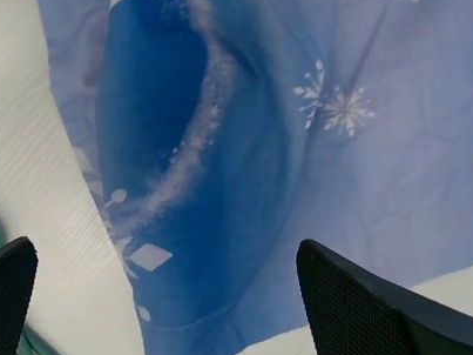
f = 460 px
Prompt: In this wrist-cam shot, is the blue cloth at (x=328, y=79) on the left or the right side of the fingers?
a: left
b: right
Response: b

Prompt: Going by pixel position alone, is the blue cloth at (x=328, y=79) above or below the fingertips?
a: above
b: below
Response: a

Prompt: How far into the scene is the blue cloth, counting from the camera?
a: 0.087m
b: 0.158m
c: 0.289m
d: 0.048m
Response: c

